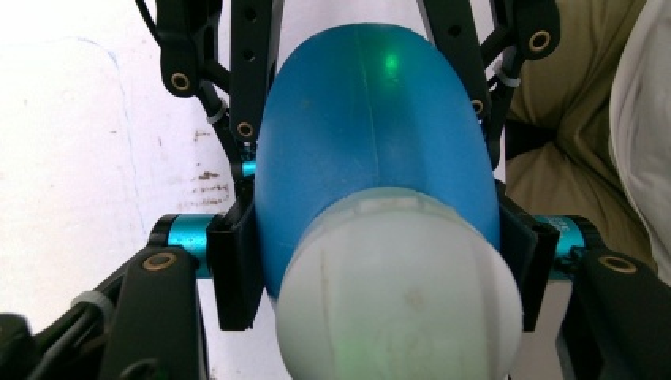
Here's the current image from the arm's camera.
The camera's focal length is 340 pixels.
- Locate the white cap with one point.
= (396,292)
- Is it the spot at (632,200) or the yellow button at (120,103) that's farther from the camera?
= Not visible
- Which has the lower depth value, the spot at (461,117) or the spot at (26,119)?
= spot at (461,117)
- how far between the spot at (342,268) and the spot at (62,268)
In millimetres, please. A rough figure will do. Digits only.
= 342
